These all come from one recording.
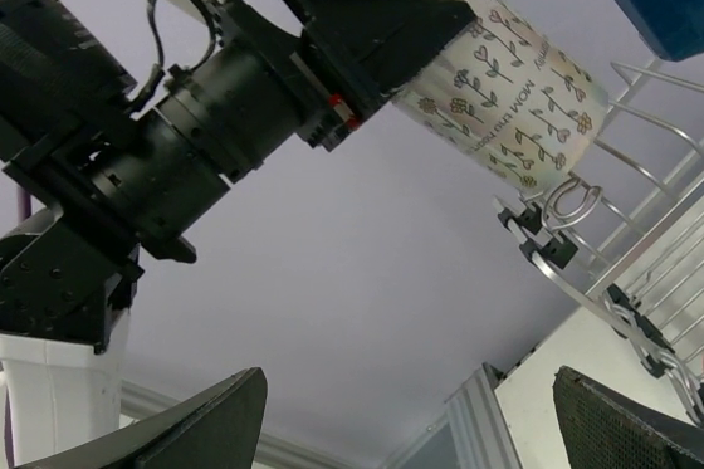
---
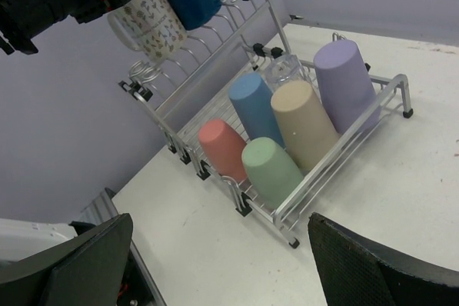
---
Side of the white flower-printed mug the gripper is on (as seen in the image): right
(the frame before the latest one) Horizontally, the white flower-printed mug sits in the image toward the right.
